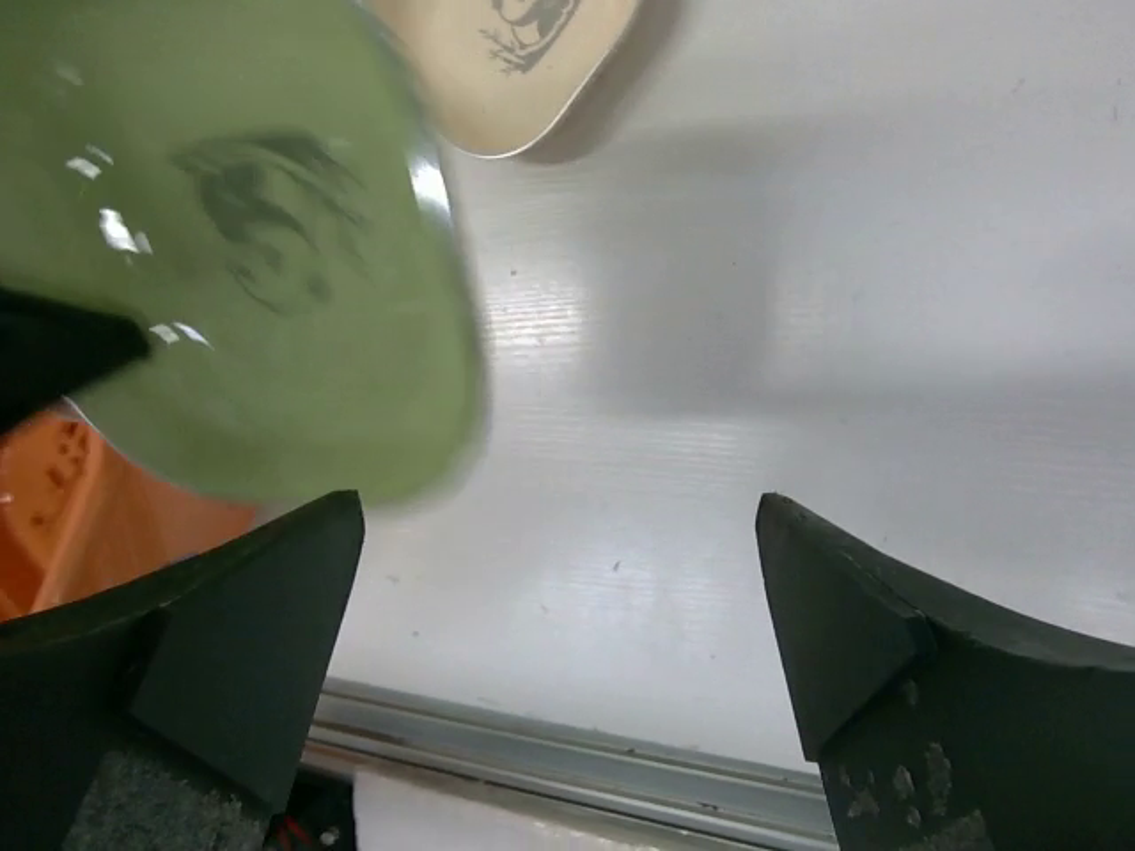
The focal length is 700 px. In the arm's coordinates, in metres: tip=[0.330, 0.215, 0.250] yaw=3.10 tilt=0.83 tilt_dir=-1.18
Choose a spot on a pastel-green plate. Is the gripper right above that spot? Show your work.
Pastel-green plate: pixel (222, 172)
Going straight down, the gripper lands at: (762, 403)
Error right in the picture ≈ -0.108 m
Error up in the picture ≈ 0.082 m
Picture right, in the arm's axes = (cos(yaw), sin(yaw)) = (cos(3.10), sin(3.10)) = (-0.999, 0.042)
Picture up, in the arm's axes = (-sin(yaw), cos(yaw)) = (-0.042, -0.999)
Move = error right × picture right + error up × picture up = -0.108 × (-0.999, 0.042) + 0.082 × (-0.042, -0.999) = (0.104, -0.086) m
Target = tip + move = (0.330, 0.215) + (0.104, -0.086) = (0.434, 0.129) m
Length of the move = √(0.104² + (-0.086)²) = 0.135 m
Lined up (within 0.02 m)? 0.135 ≥ 0.02, so no
